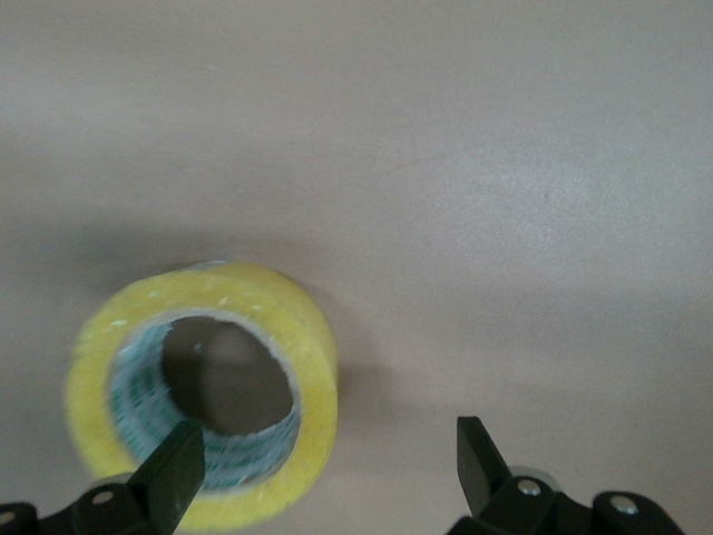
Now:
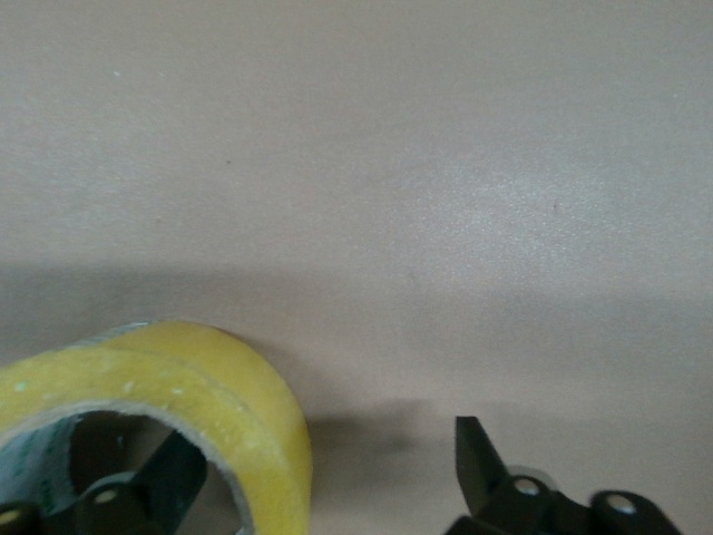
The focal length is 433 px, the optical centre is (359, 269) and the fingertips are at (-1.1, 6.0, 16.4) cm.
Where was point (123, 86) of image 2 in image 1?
[214, 77]
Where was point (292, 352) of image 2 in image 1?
[329, 293]
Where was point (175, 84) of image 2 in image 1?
[254, 77]
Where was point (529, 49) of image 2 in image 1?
[537, 65]
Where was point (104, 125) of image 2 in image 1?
[199, 107]
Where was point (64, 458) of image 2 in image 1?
[157, 355]
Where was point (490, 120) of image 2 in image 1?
[500, 123]
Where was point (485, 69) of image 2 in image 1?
[499, 80]
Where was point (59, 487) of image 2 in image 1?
[156, 375]
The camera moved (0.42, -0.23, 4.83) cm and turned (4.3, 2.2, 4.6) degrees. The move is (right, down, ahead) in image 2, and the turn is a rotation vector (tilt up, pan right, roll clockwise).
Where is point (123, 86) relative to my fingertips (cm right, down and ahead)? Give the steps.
Match in image 1: (214, 77)
Lens distortion: small
Without the rotation = (214, 77) rotated by (-4.3, -2.2, -4.6) degrees = (186, 125)
Disparity in x = 186 - 123 = 63 px
Pixels from centre = 186 - 359 = -173 px
Depth = (focal length * move right - pixels from centre * move ahead) / disparity = (433 * 0.42 - (-173) * 4.83) / 63 = (181.86 - (-835.59)) / 63 = 1017.45 / 63 = 16.2 cm
Right of the camera ~ -9.0 cm
Down from the camera ~ -6.9 cm
From the fingertips = (right, down, depth) - fingertips = (-9.0, -6.9, 16.2) - (-1.1, 6.0, 16.4) = (-7.9, -12.9, -0.2) cm
Between the fingers? no
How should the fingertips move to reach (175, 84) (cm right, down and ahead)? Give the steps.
Match in image 1: (254, 77)
Lens distortion: small
Without the rotation = (254, 77) rotated by (-4.3, -2.2, -4.6) degrees = (226, 122)
Disparity in x = 226 - 175 = 51 px
Pixels from centre = 226 - 359 = -133 px
Depth = (focal length * move right - pixels from centre * move ahead) / disparity = (433 * 0.42 - (-133) * 4.83) / 51 = (181.86 - (-642.39)) / 51 = 824.25 / 51 = 16.2 cm
Right of the camera = (x - centre x) * depth / focal length = (175 - 359) * 16.2 / 433 = -6.9 cm
Down from the camera = (y - centre y) * depth / focal length = (84 - 269) * 16.2 / 433 = -6.9 cm
From the fingertips = (right, down, depth) - fingertips = (-6.9, -6.9, 16.2) - (-1.1, 6.0, 16.4) = (-5.8, -12.9, -0.2) cm
Between the fingers? no
